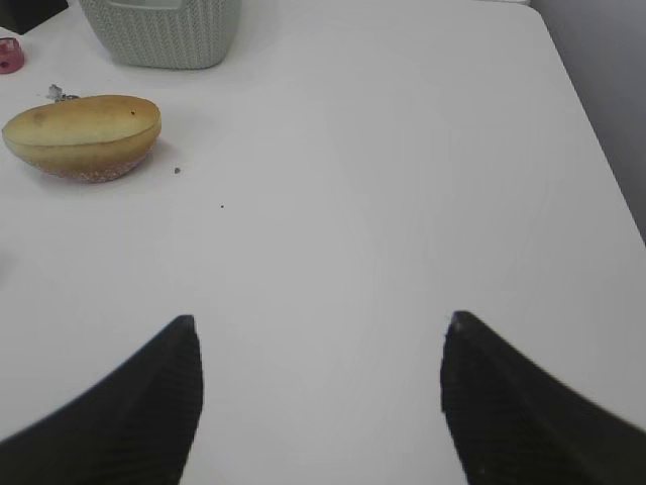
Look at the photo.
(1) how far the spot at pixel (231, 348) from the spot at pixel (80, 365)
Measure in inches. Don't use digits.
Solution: Four inches
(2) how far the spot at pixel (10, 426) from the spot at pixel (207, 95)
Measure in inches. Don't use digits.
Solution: Thirteen inches
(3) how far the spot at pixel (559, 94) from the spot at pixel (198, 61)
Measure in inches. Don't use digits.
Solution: Fifteen inches
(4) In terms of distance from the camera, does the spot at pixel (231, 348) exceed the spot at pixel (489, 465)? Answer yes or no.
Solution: Yes
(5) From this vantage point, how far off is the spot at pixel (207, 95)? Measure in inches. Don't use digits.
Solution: Twenty inches
